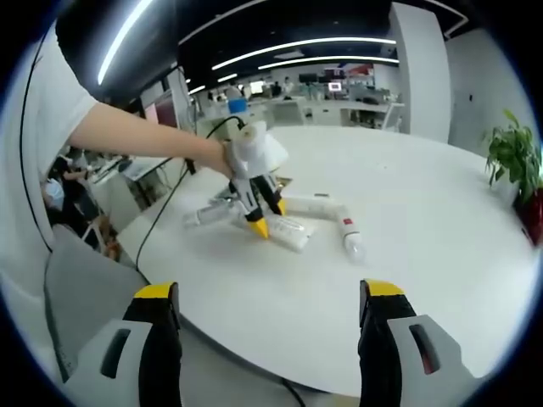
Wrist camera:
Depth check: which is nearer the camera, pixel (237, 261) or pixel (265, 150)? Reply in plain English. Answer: Of pixel (237, 261) and pixel (265, 150), the shallower in depth is pixel (265, 150).
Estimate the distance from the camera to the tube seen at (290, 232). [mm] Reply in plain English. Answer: The range from the camera to the tube seen at (290, 232) is 336 mm.
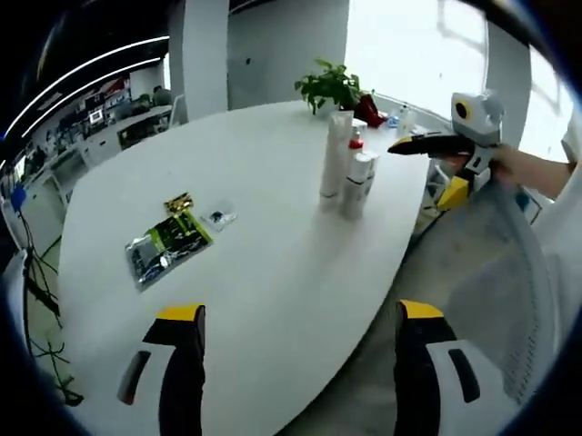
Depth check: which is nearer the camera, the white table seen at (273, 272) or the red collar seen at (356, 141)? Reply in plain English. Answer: Of the white table seen at (273, 272) and the red collar seen at (356, 141), the shallower in depth is the white table.
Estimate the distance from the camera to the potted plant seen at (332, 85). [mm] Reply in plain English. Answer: The range from the camera to the potted plant seen at (332, 85) is 807 mm.
